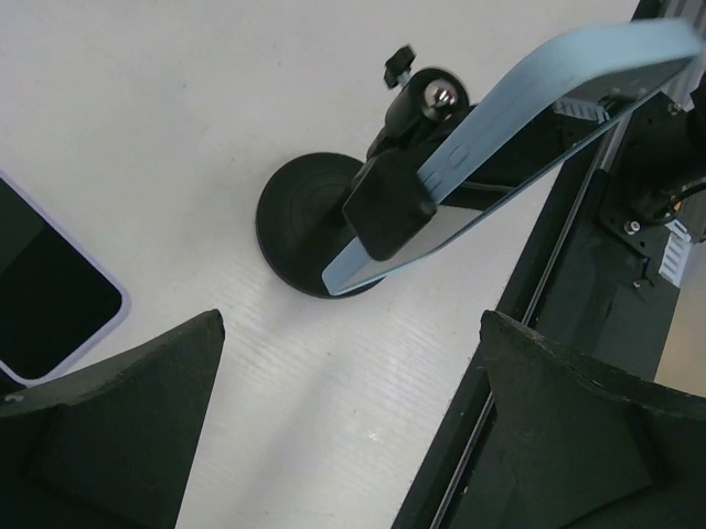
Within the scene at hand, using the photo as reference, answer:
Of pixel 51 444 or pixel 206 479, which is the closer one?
pixel 51 444

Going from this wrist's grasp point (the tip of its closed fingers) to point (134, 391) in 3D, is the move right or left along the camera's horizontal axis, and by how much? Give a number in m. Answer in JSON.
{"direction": "left", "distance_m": 0.045}

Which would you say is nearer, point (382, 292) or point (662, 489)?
point (662, 489)

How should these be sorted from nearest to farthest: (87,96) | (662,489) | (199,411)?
(662,489)
(199,411)
(87,96)

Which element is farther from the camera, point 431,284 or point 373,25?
point 373,25

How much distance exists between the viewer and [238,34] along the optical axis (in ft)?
1.124

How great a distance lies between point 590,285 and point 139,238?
0.377 meters

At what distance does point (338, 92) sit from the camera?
0.359 meters

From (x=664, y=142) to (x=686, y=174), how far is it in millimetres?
36

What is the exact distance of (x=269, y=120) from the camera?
0.334 m

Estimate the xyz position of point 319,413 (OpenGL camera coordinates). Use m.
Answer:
(-0.025, -0.098, -0.299)

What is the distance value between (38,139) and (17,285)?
10.0 centimetres

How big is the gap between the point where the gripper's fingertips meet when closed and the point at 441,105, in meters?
0.092

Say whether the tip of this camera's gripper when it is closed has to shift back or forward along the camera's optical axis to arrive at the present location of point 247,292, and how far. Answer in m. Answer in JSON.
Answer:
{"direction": "forward", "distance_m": 0.152}

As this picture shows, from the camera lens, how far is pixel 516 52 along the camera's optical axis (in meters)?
0.434

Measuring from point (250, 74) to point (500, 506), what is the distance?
383mm

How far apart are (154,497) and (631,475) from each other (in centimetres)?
9.8

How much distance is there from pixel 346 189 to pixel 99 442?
267 mm

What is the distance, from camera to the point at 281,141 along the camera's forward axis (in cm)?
33.4

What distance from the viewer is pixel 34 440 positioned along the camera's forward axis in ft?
0.207

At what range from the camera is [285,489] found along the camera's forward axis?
0.281 meters

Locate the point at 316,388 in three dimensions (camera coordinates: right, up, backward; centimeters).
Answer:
(-2.8, -8.2, -30.2)

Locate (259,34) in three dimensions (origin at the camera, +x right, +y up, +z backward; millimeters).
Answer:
(-78, 192, -348)

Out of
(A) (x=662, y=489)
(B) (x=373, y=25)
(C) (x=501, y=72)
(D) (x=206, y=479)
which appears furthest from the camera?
(C) (x=501, y=72)

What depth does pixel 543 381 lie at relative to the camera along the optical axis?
0.327 feet

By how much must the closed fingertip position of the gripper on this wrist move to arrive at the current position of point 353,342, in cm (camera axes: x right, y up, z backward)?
(0.0, -3.5, -16.8)

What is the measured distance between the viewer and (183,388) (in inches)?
4.57
